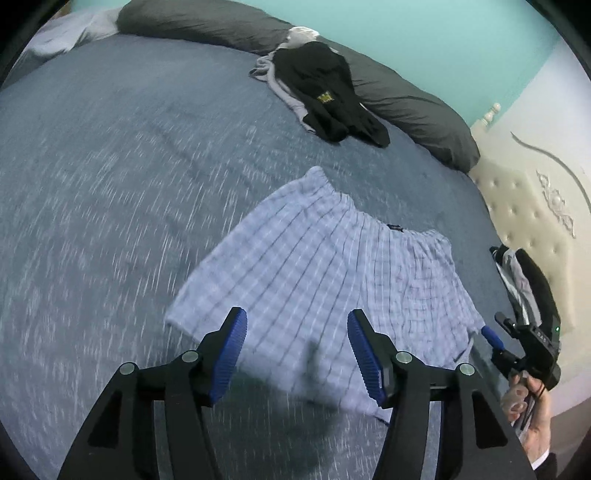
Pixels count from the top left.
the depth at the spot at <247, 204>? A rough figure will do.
That's 216 millimetres.
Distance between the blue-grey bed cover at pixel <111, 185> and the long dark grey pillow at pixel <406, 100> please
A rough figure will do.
I get 1015 millimetres.
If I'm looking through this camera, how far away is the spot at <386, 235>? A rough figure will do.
I'd say 278 millimetres.
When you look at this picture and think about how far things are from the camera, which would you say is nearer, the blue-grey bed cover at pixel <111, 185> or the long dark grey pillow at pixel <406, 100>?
The blue-grey bed cover is in front.
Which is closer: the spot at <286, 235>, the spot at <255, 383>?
Closer: the spot at <255, 383>
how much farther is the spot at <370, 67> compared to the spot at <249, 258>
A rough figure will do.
Estimated 489 millimetres.
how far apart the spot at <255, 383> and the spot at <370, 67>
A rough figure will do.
That's roughly 1068 millimetres.
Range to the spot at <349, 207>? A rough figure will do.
It's 273 millimetres away.
